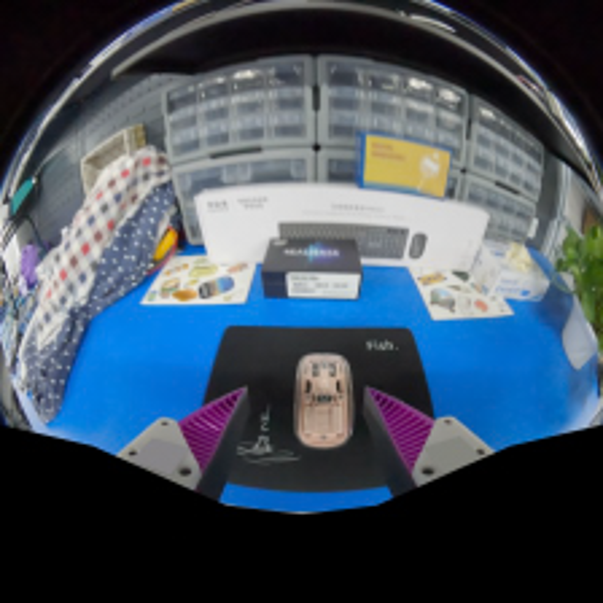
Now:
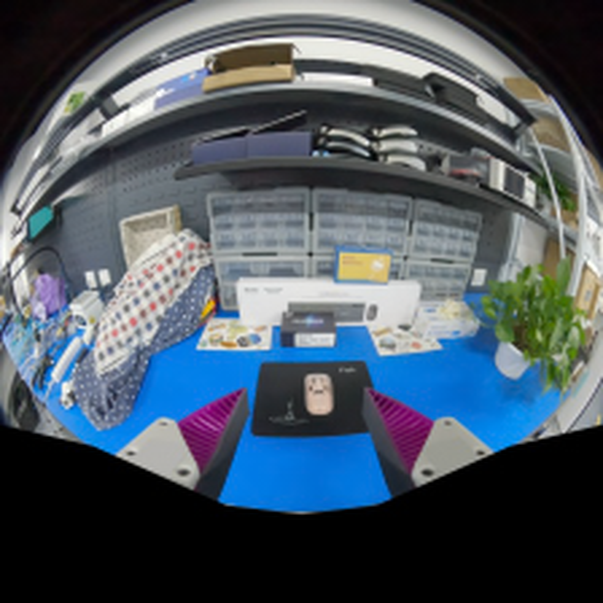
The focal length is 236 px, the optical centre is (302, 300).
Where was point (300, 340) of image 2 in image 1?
[295, 285]
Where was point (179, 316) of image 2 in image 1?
[119, 257]
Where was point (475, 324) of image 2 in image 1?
[545, 284]
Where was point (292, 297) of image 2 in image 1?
[285, 214]
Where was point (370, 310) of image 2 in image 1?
[414, 242]
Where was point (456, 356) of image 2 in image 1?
[524, 327]
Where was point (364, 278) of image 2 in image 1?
[409, 185]
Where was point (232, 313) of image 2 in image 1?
[201, 248]
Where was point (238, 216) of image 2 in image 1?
[203, 104]
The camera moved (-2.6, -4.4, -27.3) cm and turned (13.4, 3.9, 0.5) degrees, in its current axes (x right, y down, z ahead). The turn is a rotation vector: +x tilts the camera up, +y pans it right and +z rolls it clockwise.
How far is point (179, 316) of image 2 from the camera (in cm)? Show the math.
Same point in image 1: (119, 257)
Lens distortion: too large to triangulate
Depth ≈ 60.6 cm
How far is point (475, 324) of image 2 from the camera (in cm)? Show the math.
Same point in image 1: (545, 284)
Lens distortion: too large to triangulate
Depth ≈ 60.5 cm
